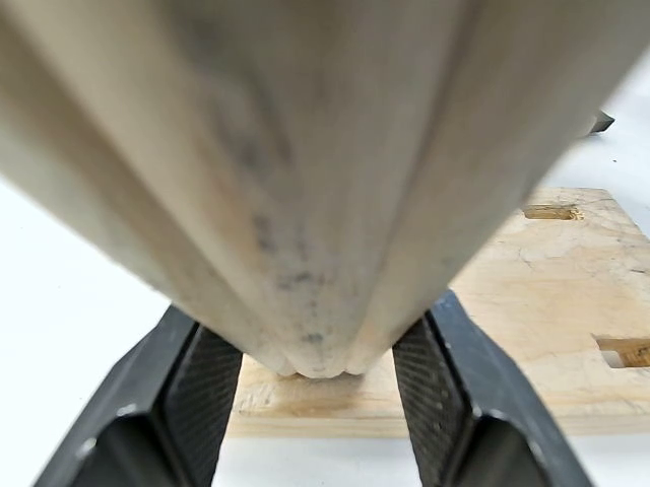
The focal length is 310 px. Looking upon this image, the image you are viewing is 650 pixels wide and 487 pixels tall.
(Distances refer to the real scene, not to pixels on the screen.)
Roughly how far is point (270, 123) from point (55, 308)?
15.5 centimetres

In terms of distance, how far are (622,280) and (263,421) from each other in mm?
147

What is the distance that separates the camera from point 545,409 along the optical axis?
55mm

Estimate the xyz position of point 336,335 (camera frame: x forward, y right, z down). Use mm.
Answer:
(66, 3, 16)

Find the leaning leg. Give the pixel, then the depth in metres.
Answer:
(305, 182), 0.048 metres

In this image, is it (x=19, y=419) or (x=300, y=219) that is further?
(x=19, y=419)

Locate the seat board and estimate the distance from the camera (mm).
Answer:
(528, 294), 115 mm

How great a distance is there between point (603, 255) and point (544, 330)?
2.20 inches

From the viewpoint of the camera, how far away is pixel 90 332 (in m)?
0.135

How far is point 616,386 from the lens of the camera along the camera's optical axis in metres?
0.098

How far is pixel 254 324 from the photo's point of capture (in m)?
0.066

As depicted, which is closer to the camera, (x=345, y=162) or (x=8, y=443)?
(x=345, y=162)

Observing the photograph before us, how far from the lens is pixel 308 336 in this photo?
6.6 centimetres

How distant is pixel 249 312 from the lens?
2.49 inches

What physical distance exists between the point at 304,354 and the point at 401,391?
1.03 inches

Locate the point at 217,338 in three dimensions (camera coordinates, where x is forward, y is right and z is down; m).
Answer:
(0.067, -0.023, 0.017)

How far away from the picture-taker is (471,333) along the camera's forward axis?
6.2 centimetres

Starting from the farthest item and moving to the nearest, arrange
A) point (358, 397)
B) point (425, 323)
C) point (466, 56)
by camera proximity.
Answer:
point (358, 397) > point (425, 323) > point (466, 56)

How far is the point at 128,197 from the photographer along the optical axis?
0.047 meters
